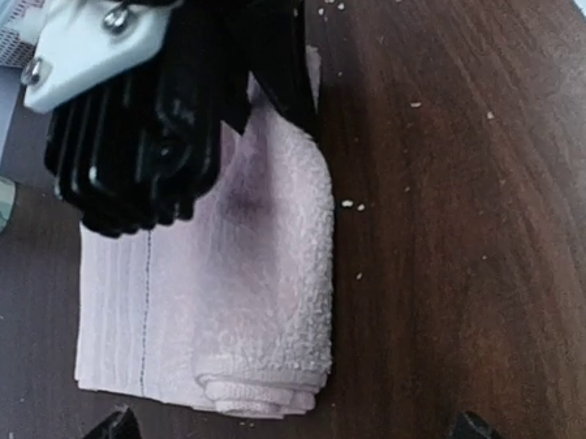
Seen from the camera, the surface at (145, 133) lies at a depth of 2.9 inches.
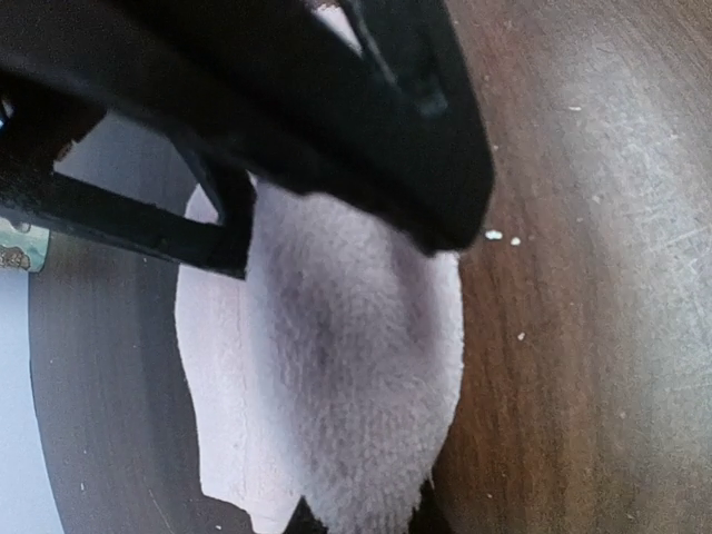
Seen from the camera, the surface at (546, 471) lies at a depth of 3.8 inches.
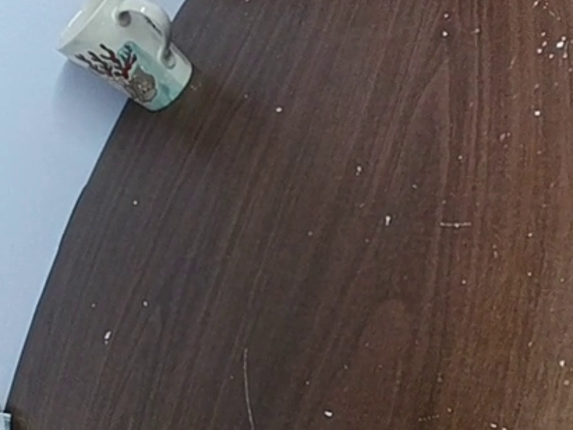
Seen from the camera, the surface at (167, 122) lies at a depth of 19.6 inches.
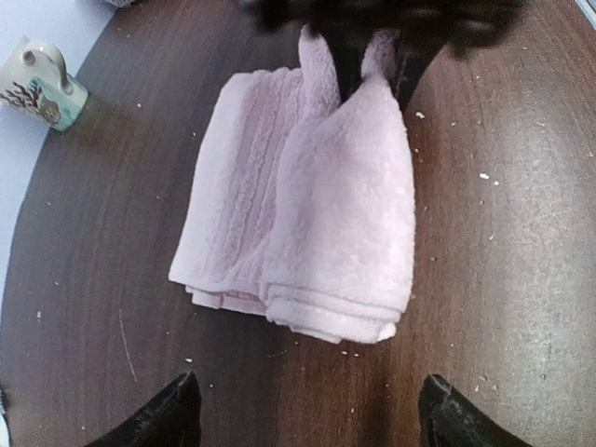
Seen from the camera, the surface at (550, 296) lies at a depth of 4.4 inches.
